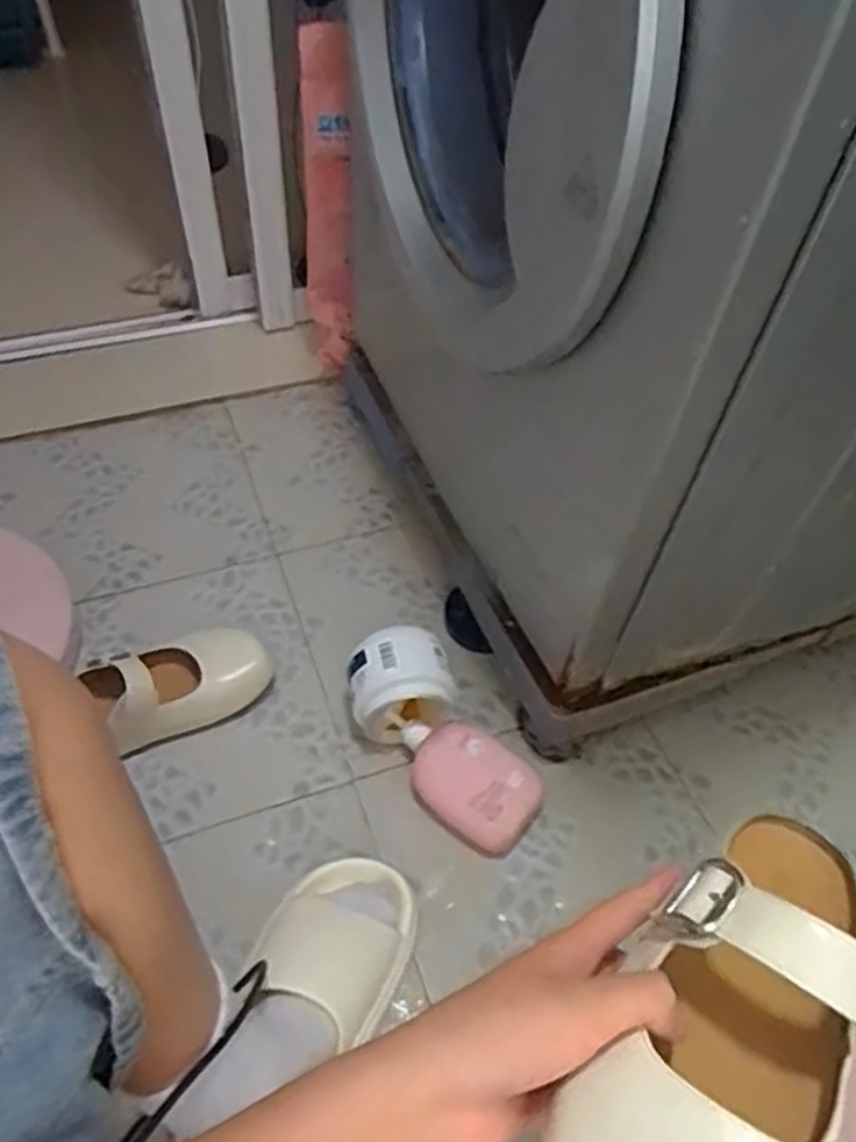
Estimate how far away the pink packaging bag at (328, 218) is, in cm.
100.6
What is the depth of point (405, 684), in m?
0.750
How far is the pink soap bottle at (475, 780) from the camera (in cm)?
76.1
